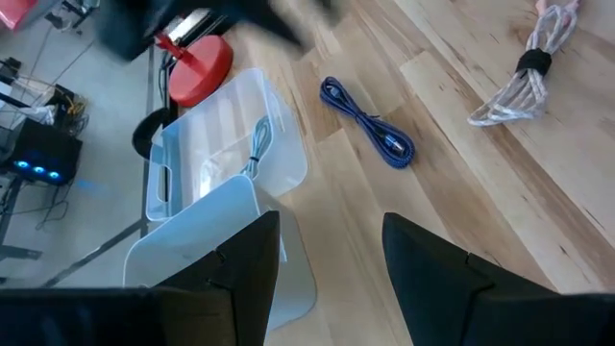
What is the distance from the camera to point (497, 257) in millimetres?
242

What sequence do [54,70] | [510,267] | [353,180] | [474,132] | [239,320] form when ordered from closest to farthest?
[239,320] < [510,267] < [474,132] < [353,180] < [54,70]

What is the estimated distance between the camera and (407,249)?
8.5 cm

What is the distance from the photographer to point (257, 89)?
19.56 inches

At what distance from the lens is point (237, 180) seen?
31.8 centimetres

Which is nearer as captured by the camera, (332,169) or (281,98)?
(332,169)

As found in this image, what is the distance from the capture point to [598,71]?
0.835 feet

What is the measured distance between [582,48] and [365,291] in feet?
0.937

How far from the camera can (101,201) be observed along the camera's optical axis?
2.641 meters

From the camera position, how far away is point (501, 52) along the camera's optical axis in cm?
30.5

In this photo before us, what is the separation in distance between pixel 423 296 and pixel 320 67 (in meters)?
0.405

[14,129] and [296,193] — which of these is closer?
[296,193]

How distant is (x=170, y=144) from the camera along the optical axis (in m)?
0.483

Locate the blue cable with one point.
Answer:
(368, 122)

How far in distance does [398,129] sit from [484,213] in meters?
0.122

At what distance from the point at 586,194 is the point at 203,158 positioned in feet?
1.527

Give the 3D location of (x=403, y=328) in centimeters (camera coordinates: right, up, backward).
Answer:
(7.7, -12.6, -25.7)

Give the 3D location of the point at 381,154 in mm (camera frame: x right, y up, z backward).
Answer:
(75, 23, -323)
